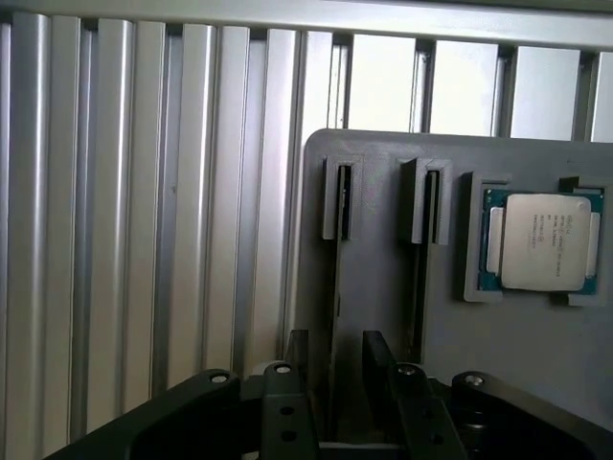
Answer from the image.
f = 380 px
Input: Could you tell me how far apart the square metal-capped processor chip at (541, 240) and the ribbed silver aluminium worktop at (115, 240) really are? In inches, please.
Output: approximately 8 in
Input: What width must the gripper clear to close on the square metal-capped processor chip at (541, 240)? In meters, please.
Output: approximately 0.04 m
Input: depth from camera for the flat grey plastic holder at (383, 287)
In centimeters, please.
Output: approximately 18 cm
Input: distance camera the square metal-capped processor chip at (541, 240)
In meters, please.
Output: approximately 0.16 m
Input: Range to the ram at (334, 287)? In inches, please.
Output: approximately 7 in
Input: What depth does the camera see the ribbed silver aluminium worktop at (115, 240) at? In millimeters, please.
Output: approximately 183 mm
